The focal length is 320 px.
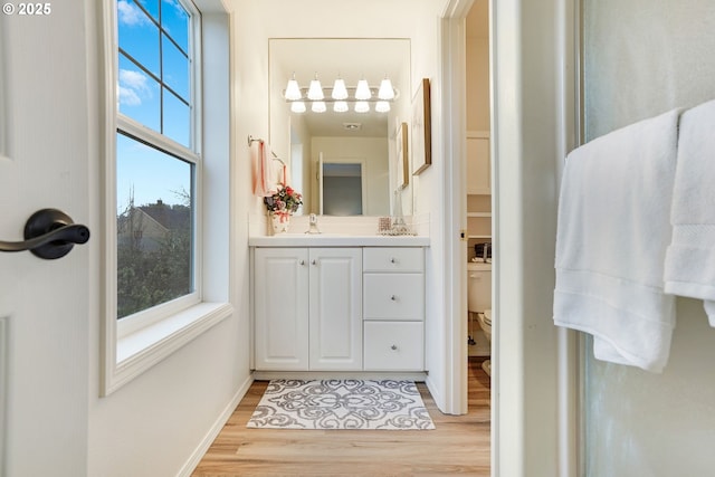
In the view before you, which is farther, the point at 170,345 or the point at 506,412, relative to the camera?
the point at 170,345

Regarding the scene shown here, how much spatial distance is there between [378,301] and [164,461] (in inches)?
48.5

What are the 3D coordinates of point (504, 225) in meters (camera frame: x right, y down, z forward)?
(0.35, -0.03, 0.77)

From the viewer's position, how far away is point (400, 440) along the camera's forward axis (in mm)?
1432

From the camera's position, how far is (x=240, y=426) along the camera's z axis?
5.02ft

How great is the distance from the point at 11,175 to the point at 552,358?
960 millimetres

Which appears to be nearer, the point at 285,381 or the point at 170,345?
the point at 170,345

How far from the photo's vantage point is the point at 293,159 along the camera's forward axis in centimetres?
258

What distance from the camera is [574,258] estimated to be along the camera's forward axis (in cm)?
57

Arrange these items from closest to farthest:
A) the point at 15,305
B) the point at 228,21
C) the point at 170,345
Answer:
1. the point at 15,305
2. the point at 170,345
3. the point at 228,21

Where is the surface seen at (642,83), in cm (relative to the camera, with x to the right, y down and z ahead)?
(49, -27, 55)

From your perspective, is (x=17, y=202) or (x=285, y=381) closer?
(x=17, y=202)

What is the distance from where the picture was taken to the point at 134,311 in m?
1.09

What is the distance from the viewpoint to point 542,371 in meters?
0.69

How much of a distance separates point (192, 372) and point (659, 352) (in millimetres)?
1391

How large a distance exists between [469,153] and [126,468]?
2435 millimetres

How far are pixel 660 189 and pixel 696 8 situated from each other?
30 cm

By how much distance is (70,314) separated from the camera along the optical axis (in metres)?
0.46

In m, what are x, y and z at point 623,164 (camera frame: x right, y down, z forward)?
(0.40, -0.11, 0.48)

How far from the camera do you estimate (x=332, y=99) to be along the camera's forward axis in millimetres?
2570

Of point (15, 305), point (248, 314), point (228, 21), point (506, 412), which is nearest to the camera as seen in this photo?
point (15, 305)

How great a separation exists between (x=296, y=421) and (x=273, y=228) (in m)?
1.31

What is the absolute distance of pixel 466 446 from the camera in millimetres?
1399
